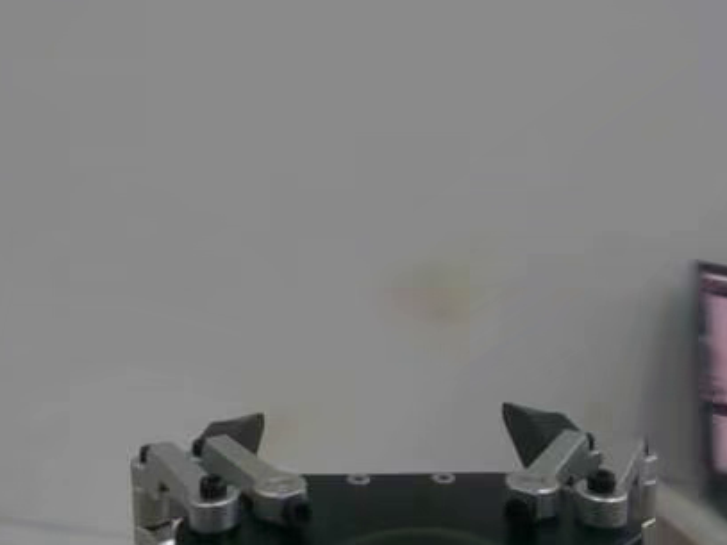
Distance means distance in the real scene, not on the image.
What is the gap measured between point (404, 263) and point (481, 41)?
26.5cm

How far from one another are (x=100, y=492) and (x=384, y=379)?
335 mm

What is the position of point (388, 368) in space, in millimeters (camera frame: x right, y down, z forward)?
(28, 109, 663)

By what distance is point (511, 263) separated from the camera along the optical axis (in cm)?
67.6

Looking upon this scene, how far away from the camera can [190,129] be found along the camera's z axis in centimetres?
64.5

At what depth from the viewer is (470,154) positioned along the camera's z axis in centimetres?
67.2

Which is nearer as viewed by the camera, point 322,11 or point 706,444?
point 706,444

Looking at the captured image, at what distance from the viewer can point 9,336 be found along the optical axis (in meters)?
0.631

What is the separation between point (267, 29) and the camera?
2.132 feet

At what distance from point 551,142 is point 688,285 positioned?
237mm

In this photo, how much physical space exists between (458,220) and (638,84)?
268mm

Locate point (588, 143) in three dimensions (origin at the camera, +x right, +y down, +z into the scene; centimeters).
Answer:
(26.1, -14.9, 68.4)

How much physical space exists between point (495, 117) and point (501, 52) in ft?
0.239

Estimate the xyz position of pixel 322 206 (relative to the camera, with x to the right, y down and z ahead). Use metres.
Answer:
(-0.046, -0.073, 0.658)

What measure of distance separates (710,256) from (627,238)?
0.346 feet

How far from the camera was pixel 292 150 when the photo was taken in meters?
0.655

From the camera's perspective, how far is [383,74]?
66.3 centimetres

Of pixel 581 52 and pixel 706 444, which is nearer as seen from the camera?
pixel 706 444

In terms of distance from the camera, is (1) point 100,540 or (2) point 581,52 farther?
(2) point 581,52

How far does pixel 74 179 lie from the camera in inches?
25.11

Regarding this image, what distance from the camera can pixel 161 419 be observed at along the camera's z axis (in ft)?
2.103
